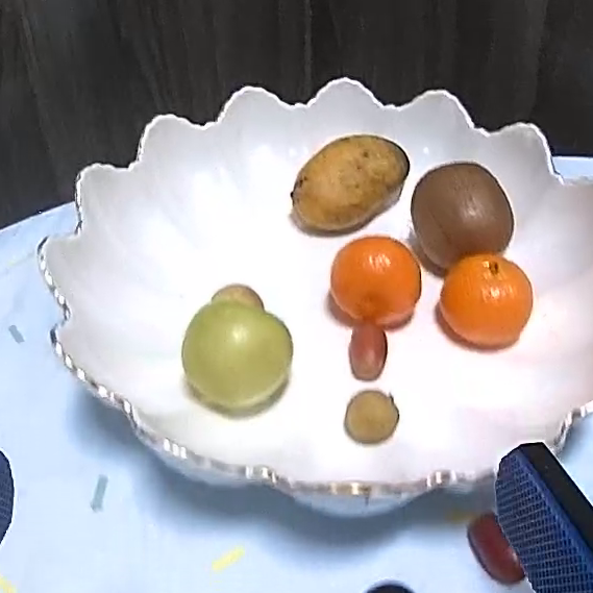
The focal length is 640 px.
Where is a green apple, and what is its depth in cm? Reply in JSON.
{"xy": [236, 354], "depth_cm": 26.6}
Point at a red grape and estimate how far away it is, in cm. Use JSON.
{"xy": [490, 549], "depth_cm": 22.2}
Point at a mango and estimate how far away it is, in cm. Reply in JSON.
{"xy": [351, 182], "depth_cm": 36.4}
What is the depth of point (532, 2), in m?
0.482
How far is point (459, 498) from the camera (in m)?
0.252
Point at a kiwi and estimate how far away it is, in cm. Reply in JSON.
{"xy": [462, 214], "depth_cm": 32.1}
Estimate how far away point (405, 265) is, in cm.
30.4
